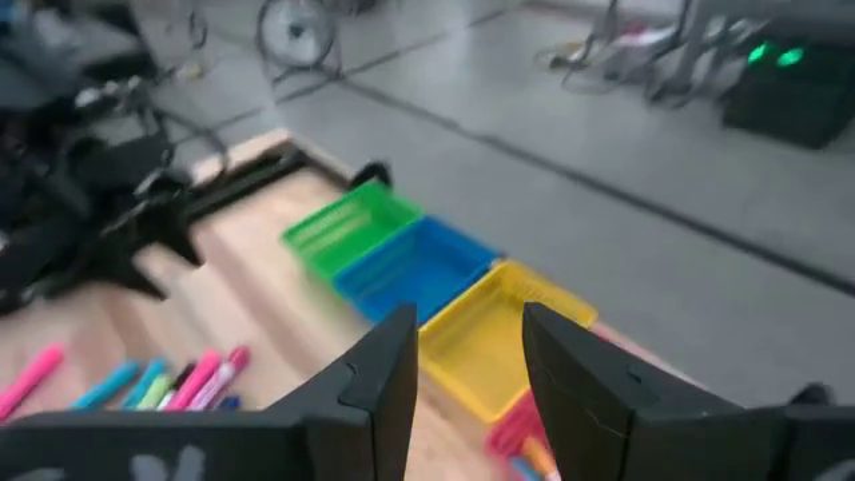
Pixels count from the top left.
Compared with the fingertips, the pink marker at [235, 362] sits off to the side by 217 mm left.
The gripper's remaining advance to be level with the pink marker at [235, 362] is 288 mm.
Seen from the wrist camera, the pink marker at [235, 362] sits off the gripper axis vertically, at 225 mm down.
